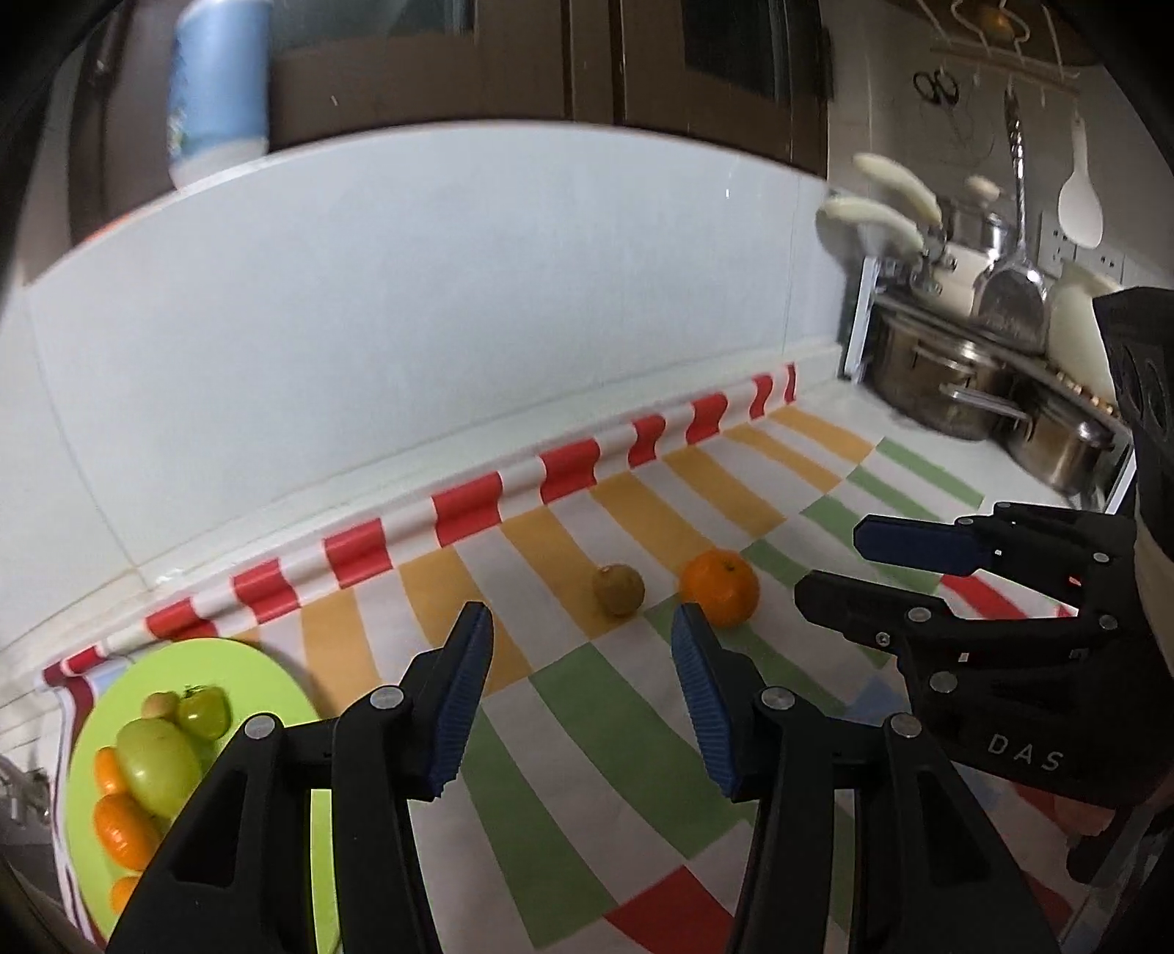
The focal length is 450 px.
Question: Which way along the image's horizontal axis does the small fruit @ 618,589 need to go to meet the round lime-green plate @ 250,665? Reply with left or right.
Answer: Left

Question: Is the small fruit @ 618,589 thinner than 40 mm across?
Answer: Yep

